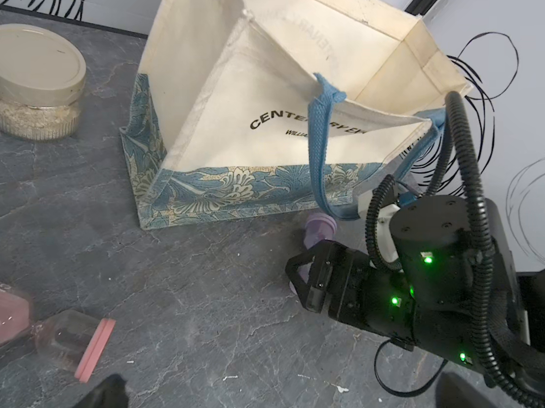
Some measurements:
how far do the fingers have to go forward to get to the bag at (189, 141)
Around 19.3 centimeters forward.

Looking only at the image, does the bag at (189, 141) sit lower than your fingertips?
No.

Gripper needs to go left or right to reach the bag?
Left!

